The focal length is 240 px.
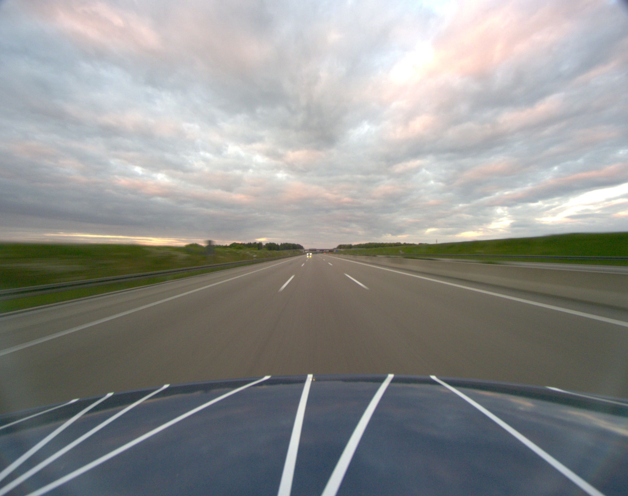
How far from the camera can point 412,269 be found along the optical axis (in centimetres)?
1709

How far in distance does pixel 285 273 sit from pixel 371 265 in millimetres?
10857

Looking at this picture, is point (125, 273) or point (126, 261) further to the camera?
point (126, 261)

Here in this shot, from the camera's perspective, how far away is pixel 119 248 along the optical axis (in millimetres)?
18008

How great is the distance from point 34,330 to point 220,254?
30198 millimetres

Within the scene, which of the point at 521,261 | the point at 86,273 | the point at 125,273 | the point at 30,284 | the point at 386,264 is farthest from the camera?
the point at 521,261

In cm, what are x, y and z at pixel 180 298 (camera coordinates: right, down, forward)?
(-534, 199, 938)

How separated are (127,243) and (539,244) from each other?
159 feet

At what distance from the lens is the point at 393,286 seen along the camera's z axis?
10.8 meters

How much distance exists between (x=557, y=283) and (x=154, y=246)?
26.0 m

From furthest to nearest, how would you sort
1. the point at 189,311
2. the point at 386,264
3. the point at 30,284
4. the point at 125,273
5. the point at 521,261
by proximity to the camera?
the point at 521,261
the point at 386,264
the point at 125,273
the point at 30,284
the point at 189,311

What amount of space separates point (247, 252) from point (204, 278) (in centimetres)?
3291

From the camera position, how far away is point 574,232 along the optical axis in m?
31.6

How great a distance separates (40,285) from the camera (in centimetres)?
1059

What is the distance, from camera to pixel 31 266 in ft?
36.9

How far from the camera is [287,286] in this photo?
11.8 m

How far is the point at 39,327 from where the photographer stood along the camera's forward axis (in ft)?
19.3

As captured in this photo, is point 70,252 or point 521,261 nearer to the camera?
point 70,252

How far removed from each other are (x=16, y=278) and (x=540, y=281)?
66.7 ft

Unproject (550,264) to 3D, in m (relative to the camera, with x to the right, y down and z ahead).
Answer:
(23.54, 1.66, 24.13)

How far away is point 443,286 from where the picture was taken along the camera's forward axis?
1045 centimetres

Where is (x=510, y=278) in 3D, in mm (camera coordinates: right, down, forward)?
(7025, 1112, 8661)

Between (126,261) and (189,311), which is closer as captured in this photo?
(189,311)
